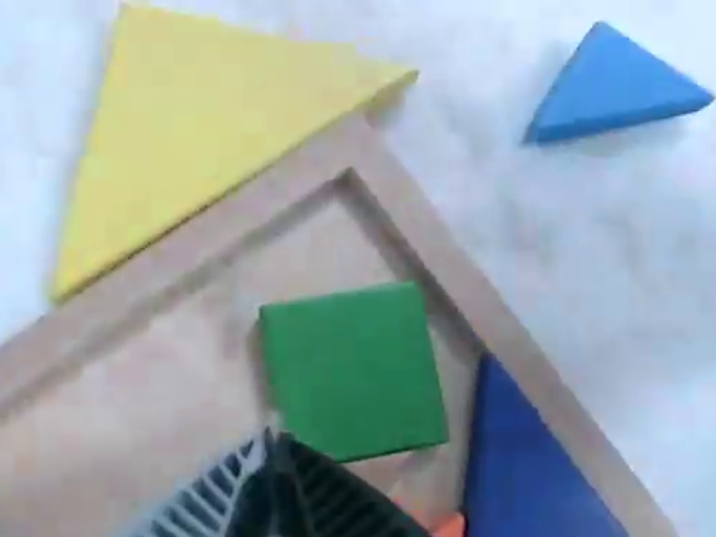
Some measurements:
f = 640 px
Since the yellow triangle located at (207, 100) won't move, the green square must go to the left in the image to meet it.
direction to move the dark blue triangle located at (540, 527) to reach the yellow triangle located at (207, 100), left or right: left
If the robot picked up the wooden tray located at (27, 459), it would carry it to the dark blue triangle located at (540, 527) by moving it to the right in the frame.
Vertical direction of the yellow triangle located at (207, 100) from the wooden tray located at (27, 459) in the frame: up
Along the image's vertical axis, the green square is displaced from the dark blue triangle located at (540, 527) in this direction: up.
